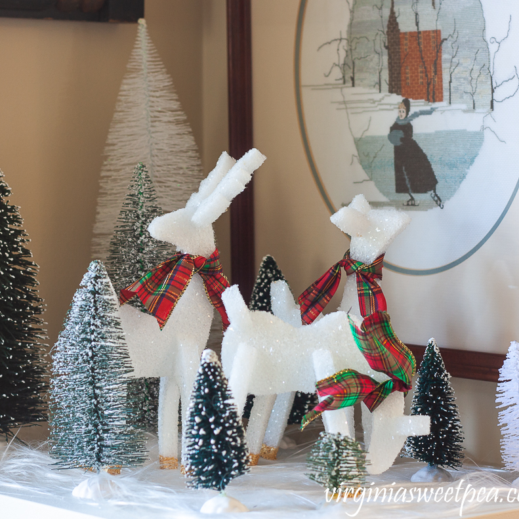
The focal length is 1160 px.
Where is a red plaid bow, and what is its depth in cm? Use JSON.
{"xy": [176, 283], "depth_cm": 88.2}
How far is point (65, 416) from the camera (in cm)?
82.7
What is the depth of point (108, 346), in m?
0.822
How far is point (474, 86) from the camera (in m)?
0.913
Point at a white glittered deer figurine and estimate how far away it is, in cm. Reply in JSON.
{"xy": [182, 296], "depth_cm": 89.7}
